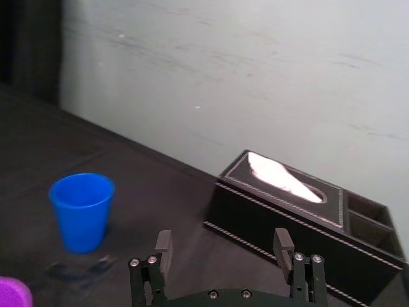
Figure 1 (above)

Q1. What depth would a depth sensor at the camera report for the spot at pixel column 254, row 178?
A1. Its depth is about 366 millimeters.

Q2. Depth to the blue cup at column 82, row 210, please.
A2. Approximately 263 millimeters.

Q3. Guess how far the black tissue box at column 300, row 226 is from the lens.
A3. 317 millimeters from the camera.

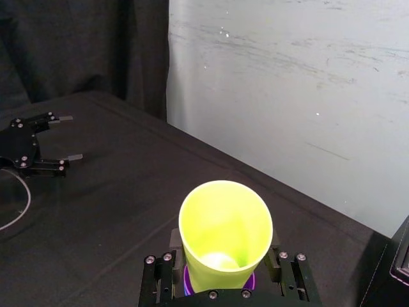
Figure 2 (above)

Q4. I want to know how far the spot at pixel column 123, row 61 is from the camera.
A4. It's roughly 824 millimeters from the lens.

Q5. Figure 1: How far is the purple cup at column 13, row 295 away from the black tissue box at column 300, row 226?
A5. approx 294 millimeters

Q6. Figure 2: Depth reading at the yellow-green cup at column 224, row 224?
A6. Its depth is about 184 millimeters.

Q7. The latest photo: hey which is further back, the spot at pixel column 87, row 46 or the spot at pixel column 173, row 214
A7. The spot at pixel column 87, row 46 sits farther back.

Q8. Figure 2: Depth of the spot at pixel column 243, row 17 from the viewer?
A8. 678 millimeters, roughly.

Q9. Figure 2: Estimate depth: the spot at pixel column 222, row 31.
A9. Its depth is about 741 millimeters.

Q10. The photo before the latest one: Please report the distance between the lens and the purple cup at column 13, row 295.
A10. 186 millimeters from the camera.

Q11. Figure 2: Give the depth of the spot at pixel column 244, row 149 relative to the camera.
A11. Somewhere near 864 millimeters.

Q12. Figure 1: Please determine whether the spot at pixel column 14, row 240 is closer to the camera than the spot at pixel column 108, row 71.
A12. Yes

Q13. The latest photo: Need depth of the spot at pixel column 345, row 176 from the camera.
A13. About 651 millimeters.

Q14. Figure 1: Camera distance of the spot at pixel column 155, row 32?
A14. Around 754 millimeters.

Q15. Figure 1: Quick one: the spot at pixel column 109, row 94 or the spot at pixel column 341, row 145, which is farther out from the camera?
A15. I think the spot at pixel column 109, row 94.

